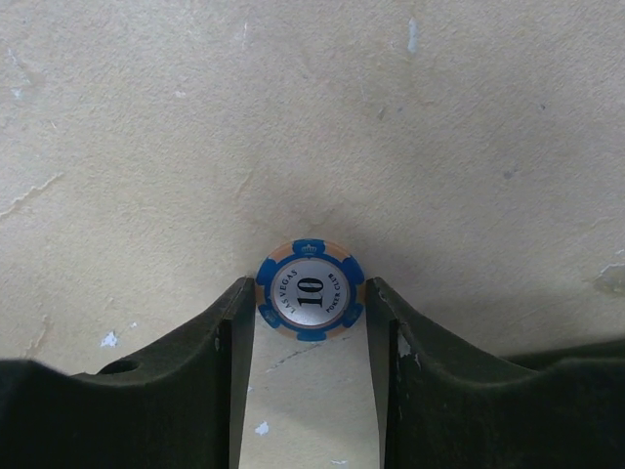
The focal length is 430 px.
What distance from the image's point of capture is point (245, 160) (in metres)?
0.138

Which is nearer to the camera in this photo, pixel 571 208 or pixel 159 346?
pixel 159 346

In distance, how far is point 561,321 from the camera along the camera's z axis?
0.508 ft

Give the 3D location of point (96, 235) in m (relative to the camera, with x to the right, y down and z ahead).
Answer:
(-0.075, 0.001, 0.148)

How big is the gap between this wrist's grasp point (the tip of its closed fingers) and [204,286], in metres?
0.039

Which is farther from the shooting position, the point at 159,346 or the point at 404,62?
the point at 404,62

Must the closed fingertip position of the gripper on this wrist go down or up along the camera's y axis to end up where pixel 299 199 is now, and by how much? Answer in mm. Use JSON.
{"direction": "up", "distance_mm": 29}

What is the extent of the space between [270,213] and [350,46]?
0.189 feet

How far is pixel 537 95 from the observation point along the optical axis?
5.08 inches

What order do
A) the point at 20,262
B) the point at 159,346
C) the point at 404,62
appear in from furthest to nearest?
the point at 20,262 → the point at 404,62 → the point at 159,346

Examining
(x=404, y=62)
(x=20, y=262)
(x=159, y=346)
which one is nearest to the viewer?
(x=159, y=346)

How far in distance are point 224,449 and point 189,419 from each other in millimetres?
29

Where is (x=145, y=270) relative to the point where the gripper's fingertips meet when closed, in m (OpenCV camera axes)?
(-0.059, -0.005, 0.002)

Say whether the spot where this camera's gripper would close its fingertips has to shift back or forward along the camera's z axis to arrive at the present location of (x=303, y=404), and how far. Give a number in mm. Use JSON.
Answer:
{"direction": "forward", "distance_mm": 21}

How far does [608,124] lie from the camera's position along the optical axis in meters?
0.131

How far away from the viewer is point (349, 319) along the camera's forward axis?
15.0 centimetres

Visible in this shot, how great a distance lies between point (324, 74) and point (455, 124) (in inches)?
1.71

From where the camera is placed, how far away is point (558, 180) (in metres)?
0.138

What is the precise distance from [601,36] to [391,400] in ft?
0.393

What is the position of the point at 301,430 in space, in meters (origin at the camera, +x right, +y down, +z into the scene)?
(-0.005, 0.082, 0.175)

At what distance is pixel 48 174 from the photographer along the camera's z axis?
0.462 feet

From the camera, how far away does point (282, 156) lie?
0.137m

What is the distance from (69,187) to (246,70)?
2.81 inches

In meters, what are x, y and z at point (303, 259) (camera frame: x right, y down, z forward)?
(-0.003, 0.009, 0.145)

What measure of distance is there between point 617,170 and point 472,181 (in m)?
0.047

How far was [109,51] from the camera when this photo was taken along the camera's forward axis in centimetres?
12.8
